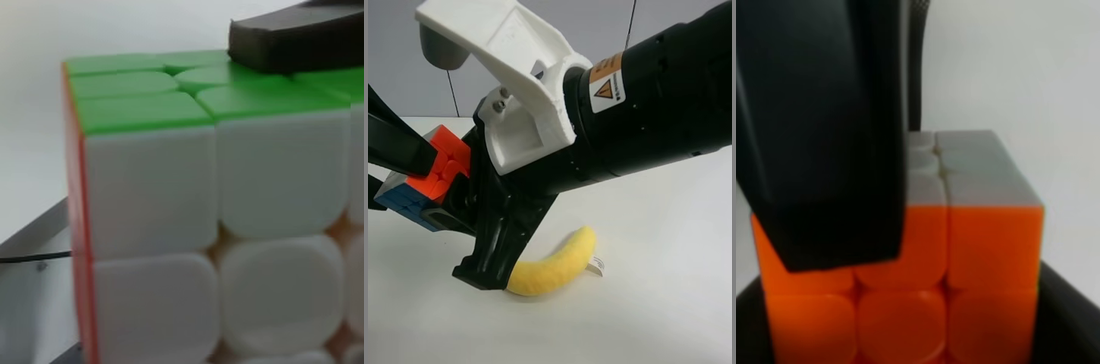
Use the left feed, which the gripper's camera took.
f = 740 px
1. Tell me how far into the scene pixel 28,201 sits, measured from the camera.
About 450 mm from the camera.
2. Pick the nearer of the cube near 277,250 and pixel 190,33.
The cube near 277,250 is nearer.
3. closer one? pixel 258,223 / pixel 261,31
Pixel 258,223.
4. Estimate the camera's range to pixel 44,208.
460 mm or so.
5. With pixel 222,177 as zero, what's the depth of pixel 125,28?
It's 400 mm deeper.
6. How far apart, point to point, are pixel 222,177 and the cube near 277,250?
About 14 mm, straight-line.
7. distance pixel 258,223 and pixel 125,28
Looks like 415 mm.
